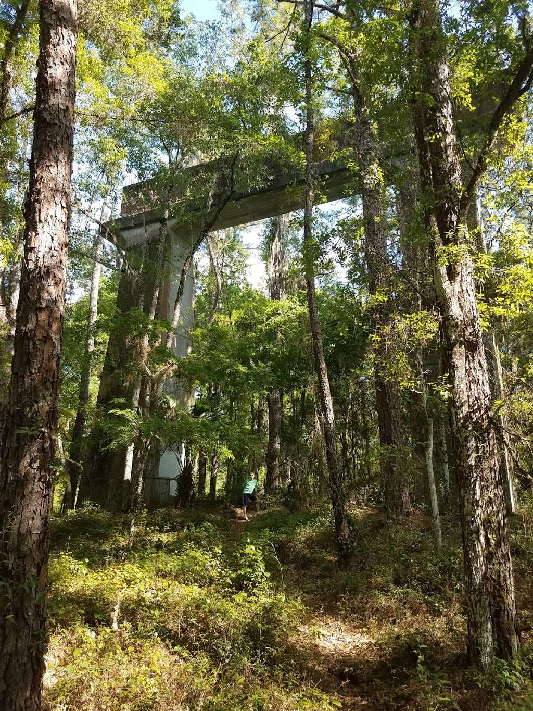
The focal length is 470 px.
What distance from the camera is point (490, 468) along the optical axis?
4.70m

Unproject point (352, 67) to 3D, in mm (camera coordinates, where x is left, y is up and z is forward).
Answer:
(-1783, 5946, 9688)

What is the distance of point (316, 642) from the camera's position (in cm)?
565

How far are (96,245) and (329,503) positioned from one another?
34.2ft

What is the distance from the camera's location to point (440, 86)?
5535mm

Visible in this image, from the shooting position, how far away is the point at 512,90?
15.3 feet

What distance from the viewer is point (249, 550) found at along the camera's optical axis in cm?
652

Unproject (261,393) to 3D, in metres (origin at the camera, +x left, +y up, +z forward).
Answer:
(0.15, -1.18, 14.59)

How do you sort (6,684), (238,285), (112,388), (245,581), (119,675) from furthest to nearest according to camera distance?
(238,285)
(112,388)
(245,581)
(119,675)
(6,684)

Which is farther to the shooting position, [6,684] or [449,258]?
[449,258]

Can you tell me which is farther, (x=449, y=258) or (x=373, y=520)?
(x=373, y=520)

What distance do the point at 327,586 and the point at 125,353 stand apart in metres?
7.40

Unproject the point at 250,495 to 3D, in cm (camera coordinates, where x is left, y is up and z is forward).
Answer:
(44, -373, 1245)

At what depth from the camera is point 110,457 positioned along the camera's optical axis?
12680 mm

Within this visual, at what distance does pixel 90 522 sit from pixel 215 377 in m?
4.26

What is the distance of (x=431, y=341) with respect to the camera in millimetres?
8438

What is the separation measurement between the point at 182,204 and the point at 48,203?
967 cm

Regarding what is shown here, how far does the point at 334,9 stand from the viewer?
994 centimetres

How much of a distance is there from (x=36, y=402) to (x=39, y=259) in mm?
1276

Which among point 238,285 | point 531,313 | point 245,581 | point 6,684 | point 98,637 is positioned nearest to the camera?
point 6,684

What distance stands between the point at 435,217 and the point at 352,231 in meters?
3.48

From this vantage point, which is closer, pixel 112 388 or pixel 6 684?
pixel 6 684

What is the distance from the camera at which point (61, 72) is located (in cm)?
457
